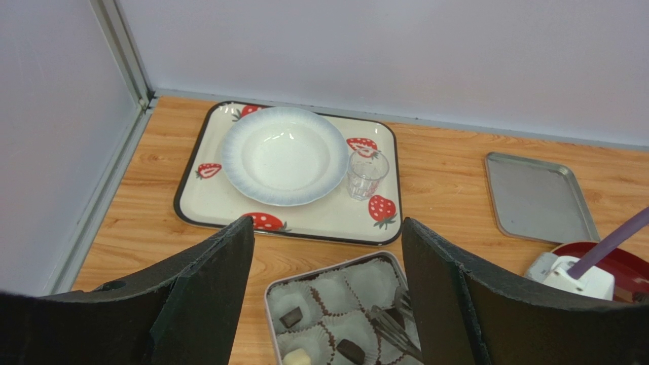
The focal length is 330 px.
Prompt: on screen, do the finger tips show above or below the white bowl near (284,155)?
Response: Below.

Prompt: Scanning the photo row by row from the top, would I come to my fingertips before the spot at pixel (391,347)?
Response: Yes.

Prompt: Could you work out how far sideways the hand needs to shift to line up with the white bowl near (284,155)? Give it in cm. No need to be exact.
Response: Left by 8 centimetres.

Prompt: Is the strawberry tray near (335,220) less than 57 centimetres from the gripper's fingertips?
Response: Yes.

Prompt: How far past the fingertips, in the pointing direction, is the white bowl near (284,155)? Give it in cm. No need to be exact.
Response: Approximately 32 centimetres.

